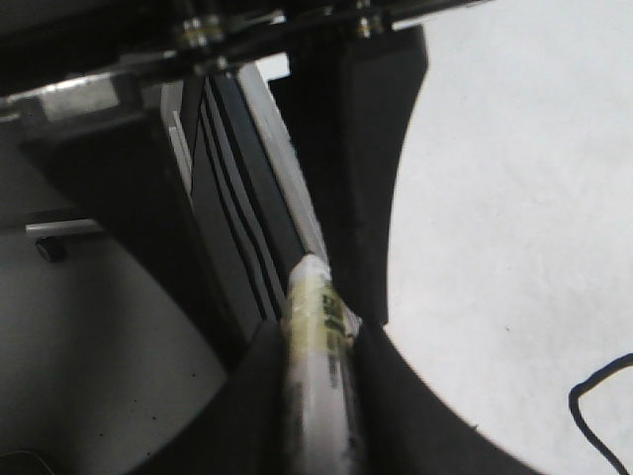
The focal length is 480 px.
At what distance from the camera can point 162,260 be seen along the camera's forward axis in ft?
0.311

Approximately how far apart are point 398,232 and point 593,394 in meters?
0.131

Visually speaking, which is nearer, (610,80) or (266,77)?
(610,80)

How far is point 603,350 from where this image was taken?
23.3 centimetres

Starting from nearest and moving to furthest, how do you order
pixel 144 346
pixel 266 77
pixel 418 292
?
pixel 418 292, pixel 266 77, pixel 144 346

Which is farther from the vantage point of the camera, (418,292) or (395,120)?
(418,292)

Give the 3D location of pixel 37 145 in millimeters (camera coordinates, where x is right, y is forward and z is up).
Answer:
(-46, 79, 13)

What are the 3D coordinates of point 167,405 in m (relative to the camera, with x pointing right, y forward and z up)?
(-0.353, 1.128, -0.412)

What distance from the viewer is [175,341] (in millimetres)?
1219

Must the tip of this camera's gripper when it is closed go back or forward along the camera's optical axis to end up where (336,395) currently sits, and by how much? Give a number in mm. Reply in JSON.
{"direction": "back", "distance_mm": 32}

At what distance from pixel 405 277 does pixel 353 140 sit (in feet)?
0.647

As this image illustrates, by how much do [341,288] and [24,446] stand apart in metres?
1.145

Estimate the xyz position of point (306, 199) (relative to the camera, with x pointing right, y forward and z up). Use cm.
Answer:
(-1.0, 33.8, 1.9)

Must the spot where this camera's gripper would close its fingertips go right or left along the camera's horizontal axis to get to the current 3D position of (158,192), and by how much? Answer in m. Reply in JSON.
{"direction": "left", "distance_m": 0.030}

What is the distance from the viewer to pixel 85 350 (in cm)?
116.8

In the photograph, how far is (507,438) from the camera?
24.0 cm

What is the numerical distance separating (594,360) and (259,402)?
21.2 cm

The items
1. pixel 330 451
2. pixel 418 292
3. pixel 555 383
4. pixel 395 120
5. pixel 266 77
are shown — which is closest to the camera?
pixel 330 451

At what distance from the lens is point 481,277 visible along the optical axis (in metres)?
0.269

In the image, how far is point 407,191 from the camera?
305 millimetres

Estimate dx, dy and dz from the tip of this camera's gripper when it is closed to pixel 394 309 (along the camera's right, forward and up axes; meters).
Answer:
(0.043, 0.169, -0.017)

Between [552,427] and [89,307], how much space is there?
48.15 inches

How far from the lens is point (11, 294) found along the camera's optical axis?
121.3 cm

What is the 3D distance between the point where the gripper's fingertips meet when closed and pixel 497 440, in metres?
0.169

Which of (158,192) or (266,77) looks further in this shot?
(266,77)

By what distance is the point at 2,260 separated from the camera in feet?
4.106

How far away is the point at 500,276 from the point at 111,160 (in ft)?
0.751
